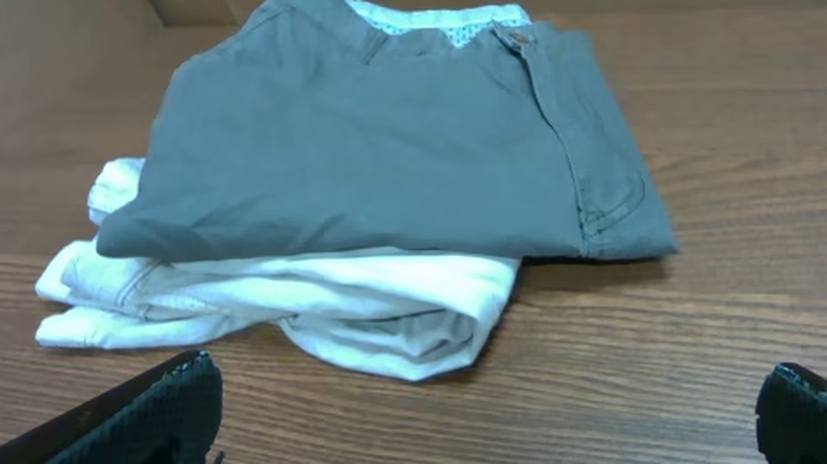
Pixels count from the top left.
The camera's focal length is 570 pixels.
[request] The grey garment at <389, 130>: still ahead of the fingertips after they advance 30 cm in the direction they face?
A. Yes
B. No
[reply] B. No
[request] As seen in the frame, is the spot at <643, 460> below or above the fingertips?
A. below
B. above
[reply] A. below
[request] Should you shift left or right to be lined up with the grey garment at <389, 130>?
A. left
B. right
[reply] A. left
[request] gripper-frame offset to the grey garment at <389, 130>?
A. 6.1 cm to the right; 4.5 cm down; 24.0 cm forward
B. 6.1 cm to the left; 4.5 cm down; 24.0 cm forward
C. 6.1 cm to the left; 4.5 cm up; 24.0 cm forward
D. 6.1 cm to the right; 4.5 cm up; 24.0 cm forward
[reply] B. 6.1 cm to the left; 4.5 cm down; 24.0 cm forward
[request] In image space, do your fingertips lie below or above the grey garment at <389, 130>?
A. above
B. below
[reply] B. below
